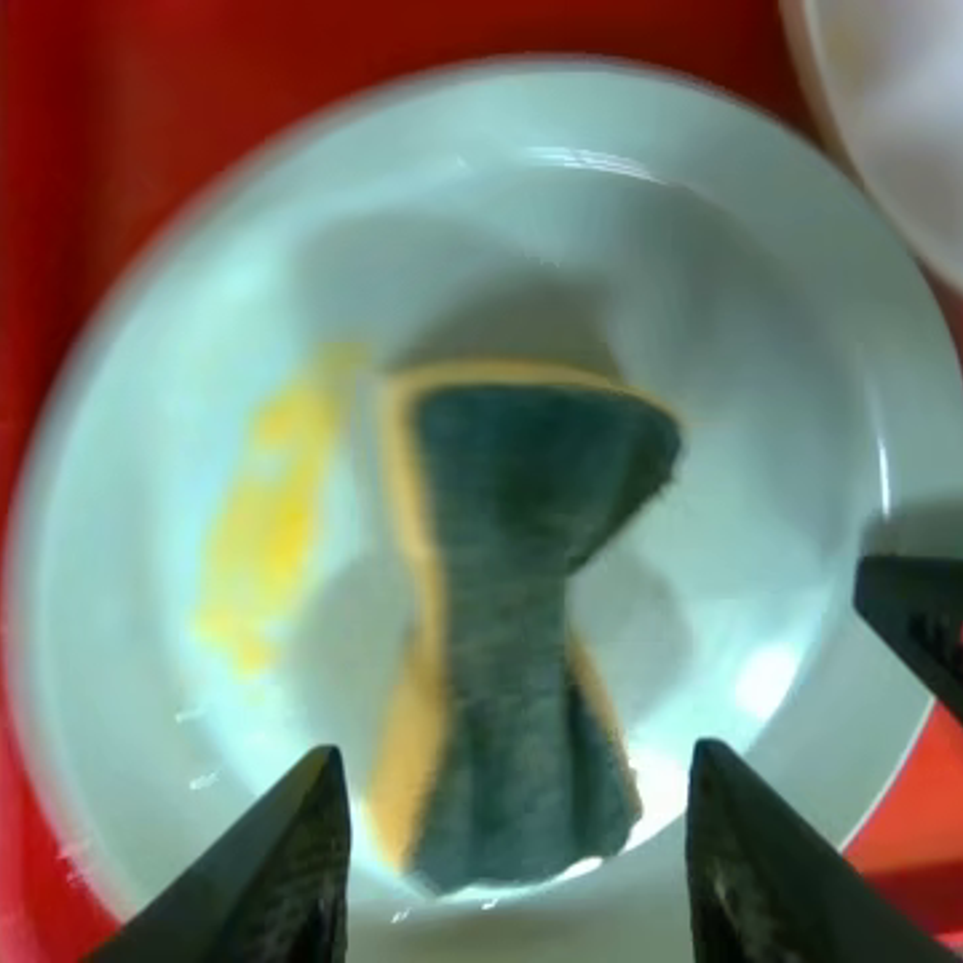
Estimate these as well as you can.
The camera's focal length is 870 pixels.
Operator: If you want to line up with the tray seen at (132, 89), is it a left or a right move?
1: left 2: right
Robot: 1: left
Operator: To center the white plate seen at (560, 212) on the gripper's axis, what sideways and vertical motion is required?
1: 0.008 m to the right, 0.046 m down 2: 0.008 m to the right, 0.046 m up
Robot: 2: 0.008 m to the right, 0.046 m up
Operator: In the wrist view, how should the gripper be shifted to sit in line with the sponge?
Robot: 0.002 m to the right, 0.015 m up
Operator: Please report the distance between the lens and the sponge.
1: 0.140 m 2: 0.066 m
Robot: 1: 0.140 m
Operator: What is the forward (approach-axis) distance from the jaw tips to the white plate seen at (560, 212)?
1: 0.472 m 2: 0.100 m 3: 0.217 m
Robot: 2: 0.100 m
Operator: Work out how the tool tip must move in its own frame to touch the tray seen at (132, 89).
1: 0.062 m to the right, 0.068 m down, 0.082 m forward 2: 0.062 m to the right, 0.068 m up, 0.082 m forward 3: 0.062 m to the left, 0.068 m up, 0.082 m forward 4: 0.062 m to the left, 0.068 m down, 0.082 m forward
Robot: 3: 0.062 m to the left, 0.068 m up, 0.082 m forward
